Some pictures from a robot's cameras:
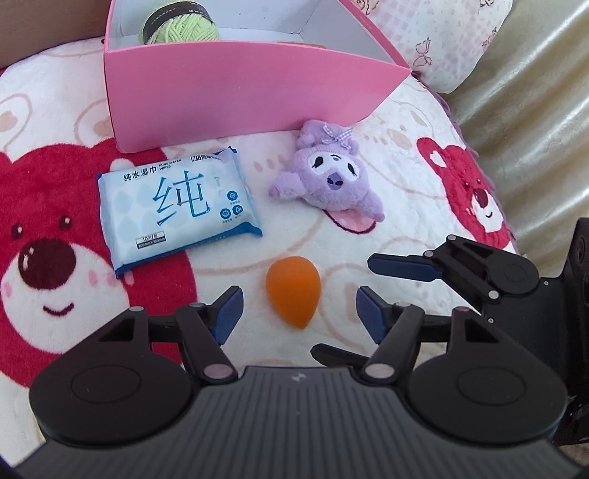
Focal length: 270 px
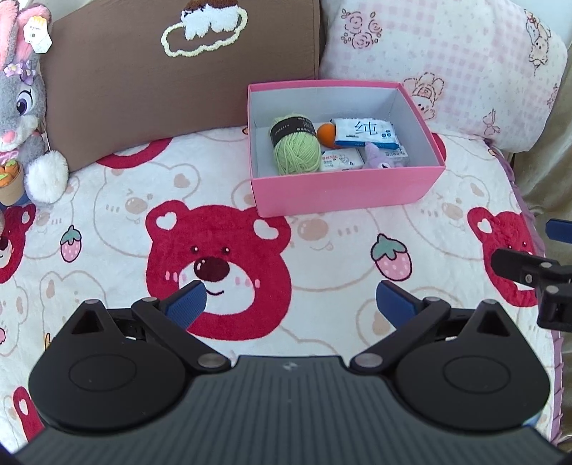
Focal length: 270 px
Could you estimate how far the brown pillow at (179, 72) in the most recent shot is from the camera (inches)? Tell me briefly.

Estimated at 15.1 inches.

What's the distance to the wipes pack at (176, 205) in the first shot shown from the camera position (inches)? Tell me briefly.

7.4 inches or so.

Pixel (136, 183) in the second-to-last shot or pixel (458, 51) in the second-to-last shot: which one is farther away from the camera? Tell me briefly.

Pixel (458, 51) in the second-to-last shot, by depth.

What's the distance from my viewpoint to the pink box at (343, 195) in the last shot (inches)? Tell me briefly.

Estimated at 15.2 inches.

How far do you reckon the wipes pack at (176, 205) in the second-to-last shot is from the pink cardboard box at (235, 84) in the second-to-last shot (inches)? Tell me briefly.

Roughly 4.0 inches.

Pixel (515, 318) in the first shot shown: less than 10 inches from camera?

yes

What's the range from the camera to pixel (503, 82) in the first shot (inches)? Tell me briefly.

About 21.7 inches.

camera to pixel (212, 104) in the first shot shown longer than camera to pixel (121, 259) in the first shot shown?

yes

